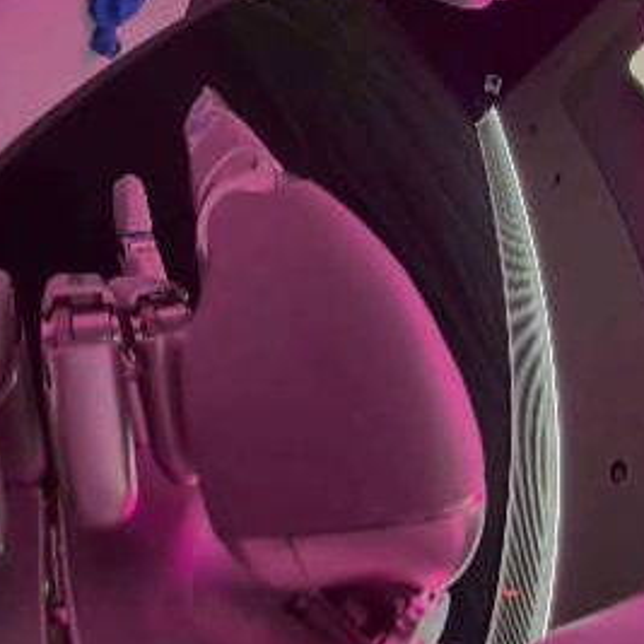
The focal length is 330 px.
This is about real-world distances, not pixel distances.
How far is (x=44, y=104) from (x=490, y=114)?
9.664 feet

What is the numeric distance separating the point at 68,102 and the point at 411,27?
268.3cm

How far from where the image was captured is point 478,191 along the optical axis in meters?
1.900

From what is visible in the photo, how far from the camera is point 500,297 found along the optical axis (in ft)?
5.323

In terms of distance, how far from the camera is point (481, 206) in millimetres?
1841

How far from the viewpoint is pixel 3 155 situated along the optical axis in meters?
0.142

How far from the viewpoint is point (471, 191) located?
182.2cm

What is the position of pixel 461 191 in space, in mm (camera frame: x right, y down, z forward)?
(818, -544, 1741)

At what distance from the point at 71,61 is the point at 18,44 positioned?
2.63 inches

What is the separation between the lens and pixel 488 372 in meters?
1.382

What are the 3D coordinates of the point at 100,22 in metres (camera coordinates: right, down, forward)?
(-0.149, -0.169, 0.148)

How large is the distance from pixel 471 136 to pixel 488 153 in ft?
0.522

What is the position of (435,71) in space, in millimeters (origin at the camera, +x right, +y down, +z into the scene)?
(973, -1465, 2180)

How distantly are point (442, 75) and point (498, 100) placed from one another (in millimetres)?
492

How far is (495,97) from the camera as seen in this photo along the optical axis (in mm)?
2247

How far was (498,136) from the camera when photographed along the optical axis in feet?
7.110

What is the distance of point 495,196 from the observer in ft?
6.398
